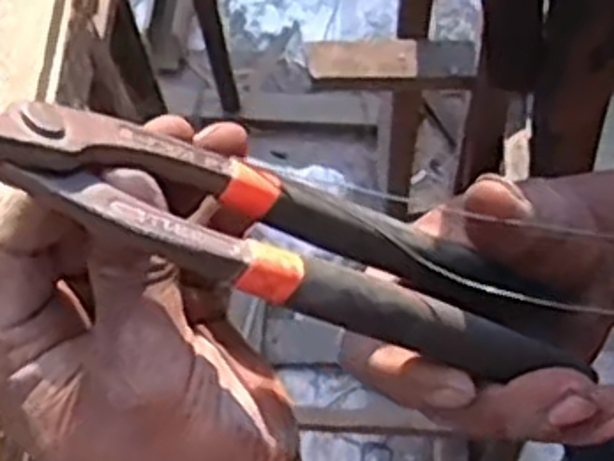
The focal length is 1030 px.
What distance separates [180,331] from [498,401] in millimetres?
103

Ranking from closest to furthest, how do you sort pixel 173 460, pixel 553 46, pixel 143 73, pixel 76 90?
pixel 173 460
pixel 76 90
pixel 553 46
pixel 143 73

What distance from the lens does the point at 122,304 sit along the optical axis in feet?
0.929

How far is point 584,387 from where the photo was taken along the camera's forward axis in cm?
31.2

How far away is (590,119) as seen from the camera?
2.109 ft

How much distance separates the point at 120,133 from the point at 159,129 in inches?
0.63

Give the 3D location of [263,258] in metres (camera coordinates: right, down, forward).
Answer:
(-0.012, 0.008, 0.282)

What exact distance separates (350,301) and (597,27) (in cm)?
32.7

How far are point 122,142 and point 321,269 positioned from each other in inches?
2.56

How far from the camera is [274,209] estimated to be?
31.0cm

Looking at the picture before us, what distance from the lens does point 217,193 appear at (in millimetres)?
299

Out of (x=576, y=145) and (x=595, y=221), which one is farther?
(x=576, y=145)

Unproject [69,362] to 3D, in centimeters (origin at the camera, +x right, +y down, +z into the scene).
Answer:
(-6.8, 3.8, 29.7)

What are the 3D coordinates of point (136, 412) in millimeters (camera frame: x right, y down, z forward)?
(-46, 49, 280)

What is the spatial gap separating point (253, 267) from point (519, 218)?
0.263 ft

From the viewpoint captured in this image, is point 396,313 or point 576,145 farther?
point 576,145

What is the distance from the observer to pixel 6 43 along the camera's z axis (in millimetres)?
417

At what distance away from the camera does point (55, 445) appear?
29.2 centimetres

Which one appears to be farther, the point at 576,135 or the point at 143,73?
the point at 143,73

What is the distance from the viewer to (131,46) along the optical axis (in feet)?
7.241

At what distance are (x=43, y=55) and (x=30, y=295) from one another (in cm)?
15.2

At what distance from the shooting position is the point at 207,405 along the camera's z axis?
28.4 cm

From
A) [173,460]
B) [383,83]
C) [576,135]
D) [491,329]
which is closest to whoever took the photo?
[173,460]
